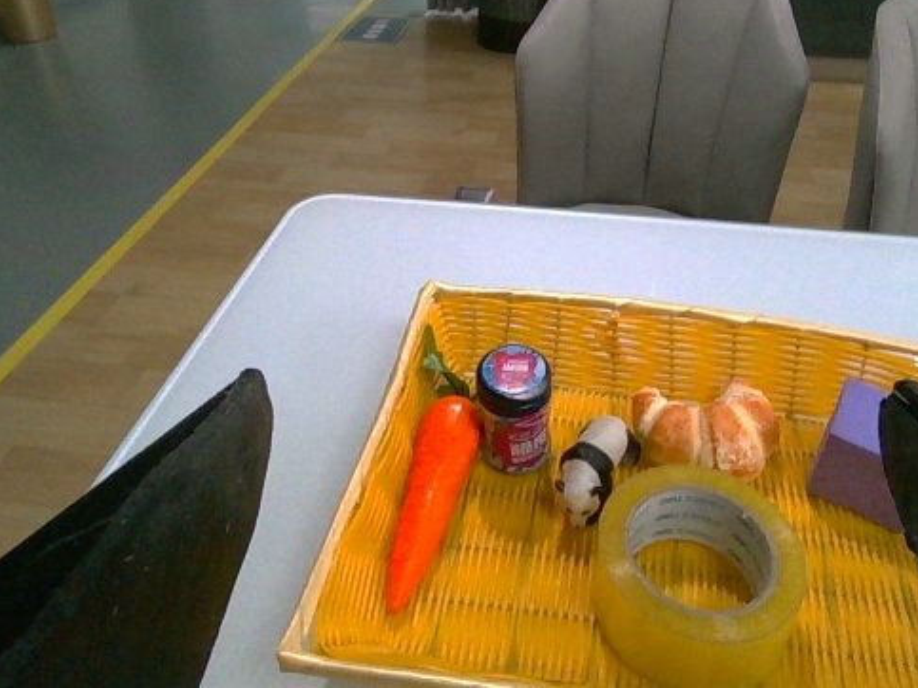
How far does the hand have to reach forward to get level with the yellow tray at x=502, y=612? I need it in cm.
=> about 18.4 cm
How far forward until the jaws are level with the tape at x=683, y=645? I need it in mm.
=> about 141 mm
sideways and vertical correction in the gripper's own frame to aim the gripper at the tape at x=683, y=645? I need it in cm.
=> right 8.1 cm, down 28.3 cm
